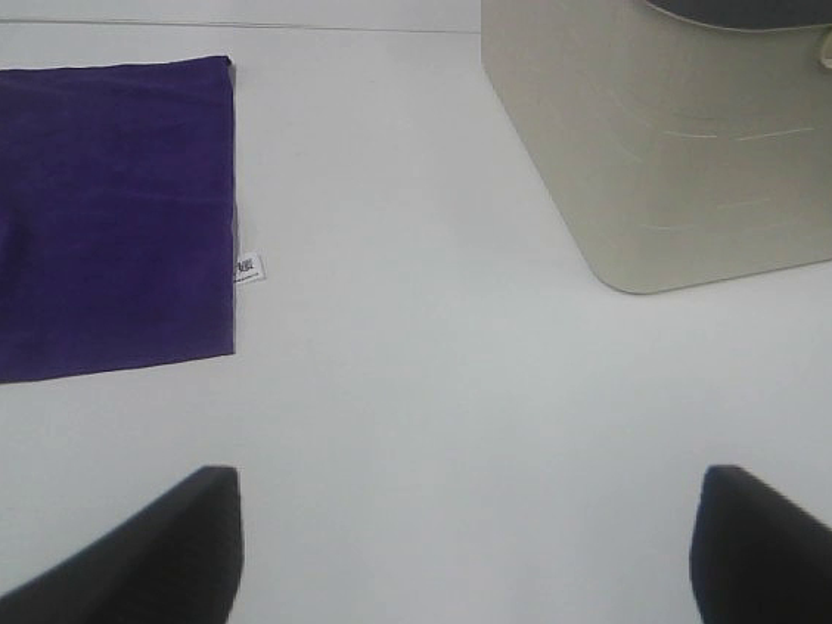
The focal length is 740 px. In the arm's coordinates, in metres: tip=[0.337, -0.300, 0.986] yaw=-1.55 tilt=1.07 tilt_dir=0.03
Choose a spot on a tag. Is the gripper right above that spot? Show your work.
Tag: pixel (251, 266)
Going straight down, the gripper lands: below the image
Error right in the image ~ -0.135 m
Error up in the image ~ 0.284 m
Image right, in the arm's axes = (cos(yaw), sin(yaw)) = (cos(-1.55), sin(-1.55)) = (0.021, -1.000)
Image up, in the arm's axes = (-sin(yaw), cos(yaw)) = (1.000, 0.021)
Move = error right * image right + error up * image up = -0.135 * (0.021, -1.000) + 0.284 * (1.000, 0.021) = (0.281, 0.141) m
Goal = tip + move = (0.337, -0.300) + (0.281, 0.141) = (0.618, -0.159) m
Distance to move = sqrt(0.281**2 + 0.141**2) = 0.314 m
Lined up (within 0.02 m)? 0.314 >= 0.02, so no
